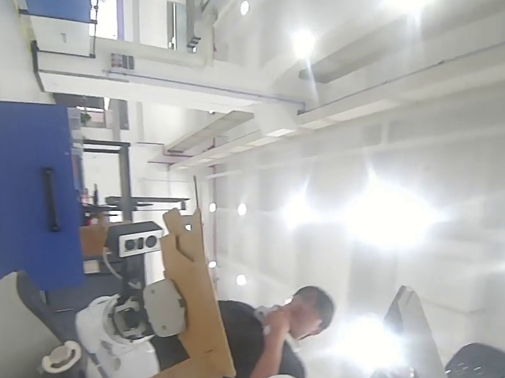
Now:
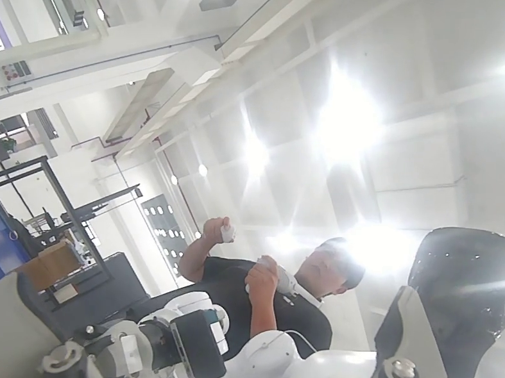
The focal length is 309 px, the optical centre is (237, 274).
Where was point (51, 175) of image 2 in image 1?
[124, 161]
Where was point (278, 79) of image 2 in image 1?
[341, 159]
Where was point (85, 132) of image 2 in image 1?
[153, 135]
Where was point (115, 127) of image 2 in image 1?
[181, 142]
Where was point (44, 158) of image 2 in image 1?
[126, 145]
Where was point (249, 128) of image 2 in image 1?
[299, 190]
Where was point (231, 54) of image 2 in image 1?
[310, 123]
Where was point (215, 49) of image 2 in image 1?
[297, 113]
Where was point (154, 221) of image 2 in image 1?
hidden
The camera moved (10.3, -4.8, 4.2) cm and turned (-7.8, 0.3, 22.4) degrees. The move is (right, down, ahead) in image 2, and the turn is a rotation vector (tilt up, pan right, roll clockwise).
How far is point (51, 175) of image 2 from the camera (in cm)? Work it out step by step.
Same point in image 1: (124, 161)
Lens distortion: too large to triangulate
Depth ≈ 169.7 cm
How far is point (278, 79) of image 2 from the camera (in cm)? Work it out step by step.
Same point in image 1: (341, 159)
Lens distortion: small
With the camera's turn undone = (341, 159) rotated by (7.8, -0.3, -22.4) degrees = (283, 76)
Disparity in x = 283 - 278 = 5 px, too small to triangulate
Depth ≈ 614.4 cm
